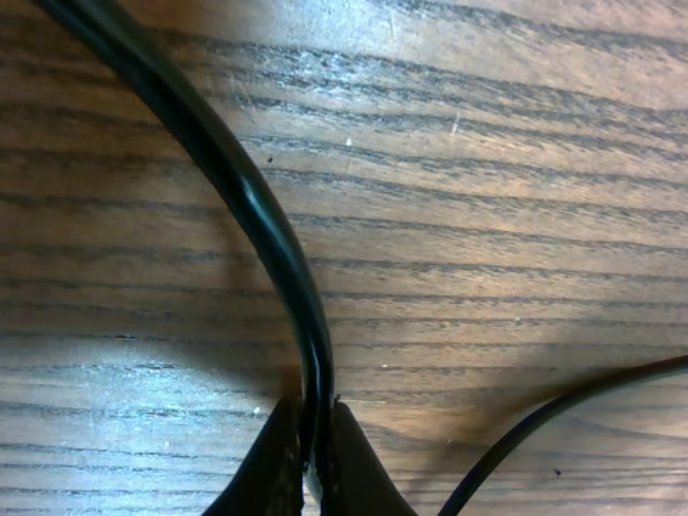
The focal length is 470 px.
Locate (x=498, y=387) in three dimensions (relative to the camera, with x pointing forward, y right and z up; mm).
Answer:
(118, 38, -32)

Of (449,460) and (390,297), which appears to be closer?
(390,297)

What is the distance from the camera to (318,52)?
0.068 meters

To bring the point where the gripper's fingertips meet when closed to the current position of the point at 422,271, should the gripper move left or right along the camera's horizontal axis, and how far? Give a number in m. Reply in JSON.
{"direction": "right", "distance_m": 0.021}

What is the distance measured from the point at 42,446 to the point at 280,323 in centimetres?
5.2

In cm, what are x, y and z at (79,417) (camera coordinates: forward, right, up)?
(8.5, -5.0, -3.0)

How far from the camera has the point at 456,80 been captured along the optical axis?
0.253ft

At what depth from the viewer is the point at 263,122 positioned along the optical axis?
0.232 ft

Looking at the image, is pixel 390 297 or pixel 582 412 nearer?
pixel 390 297

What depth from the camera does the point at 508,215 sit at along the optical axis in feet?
0.307

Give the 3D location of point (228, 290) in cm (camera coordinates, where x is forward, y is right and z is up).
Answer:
(8.2, -2.1, -0.6)

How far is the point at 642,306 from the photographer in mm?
120

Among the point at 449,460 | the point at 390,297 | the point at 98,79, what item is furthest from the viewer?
the point at 449,460

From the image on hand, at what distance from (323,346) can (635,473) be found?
5.52 inches

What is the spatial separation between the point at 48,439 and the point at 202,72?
0.074 m

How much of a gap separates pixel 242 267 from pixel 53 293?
3.1 cm

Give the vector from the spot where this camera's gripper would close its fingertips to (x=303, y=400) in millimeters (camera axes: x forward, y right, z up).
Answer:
(0, -2, 5)

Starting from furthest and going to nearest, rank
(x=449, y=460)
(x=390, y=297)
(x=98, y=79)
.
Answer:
1. (x=449, y=460)
2. (x=390, y=297)
3. (x=98, y=79)

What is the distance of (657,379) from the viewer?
0.139m

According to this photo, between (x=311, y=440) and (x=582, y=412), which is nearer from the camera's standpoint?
(x=311, y=440)

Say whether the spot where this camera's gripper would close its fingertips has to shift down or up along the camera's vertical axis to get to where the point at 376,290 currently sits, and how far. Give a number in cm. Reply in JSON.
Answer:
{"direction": "up", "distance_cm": 2.8}

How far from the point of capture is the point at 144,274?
76 mm

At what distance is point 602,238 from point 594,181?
0.050 feet

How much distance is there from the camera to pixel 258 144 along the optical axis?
7.2cm

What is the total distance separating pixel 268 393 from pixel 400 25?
0.073m

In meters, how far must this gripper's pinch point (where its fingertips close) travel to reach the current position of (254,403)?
0.013

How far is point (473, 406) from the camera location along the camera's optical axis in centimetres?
11.9
